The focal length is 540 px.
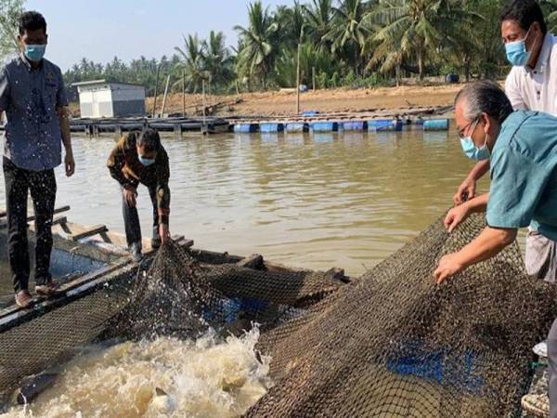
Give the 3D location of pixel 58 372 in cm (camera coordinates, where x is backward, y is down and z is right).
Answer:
(-411, 124, -167)

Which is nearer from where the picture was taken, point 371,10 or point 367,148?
point 367,148

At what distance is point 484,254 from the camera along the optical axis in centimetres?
211

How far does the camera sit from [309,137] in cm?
2300

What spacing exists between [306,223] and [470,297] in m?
6.15

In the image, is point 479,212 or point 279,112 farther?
point 279,112

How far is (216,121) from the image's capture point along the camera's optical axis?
2856 centimetres

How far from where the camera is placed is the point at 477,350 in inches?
115

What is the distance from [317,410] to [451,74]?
29.9 m

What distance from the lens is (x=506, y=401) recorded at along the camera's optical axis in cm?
267

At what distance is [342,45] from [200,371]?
33.6 metres

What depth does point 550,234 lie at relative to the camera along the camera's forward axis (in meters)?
2.17

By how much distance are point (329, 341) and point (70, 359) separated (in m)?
2.38

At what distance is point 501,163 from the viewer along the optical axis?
1979mm

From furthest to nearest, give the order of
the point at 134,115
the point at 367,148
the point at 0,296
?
the point at 134,115, the point at 367,148, the point at 0,296

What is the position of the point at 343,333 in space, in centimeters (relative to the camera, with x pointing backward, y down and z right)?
(-292, 67, 35)

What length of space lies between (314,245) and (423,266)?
5.02 metres

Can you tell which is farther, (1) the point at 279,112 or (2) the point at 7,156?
(1) the point at 279,112

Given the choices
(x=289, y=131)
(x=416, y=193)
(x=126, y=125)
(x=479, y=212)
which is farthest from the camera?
(x=126, y=125)

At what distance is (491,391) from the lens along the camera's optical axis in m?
2.75

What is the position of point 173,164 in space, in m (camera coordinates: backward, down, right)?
(-18.36, -1.49, -3.57)

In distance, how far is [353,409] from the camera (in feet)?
8.59

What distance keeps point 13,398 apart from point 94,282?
1.04 meters
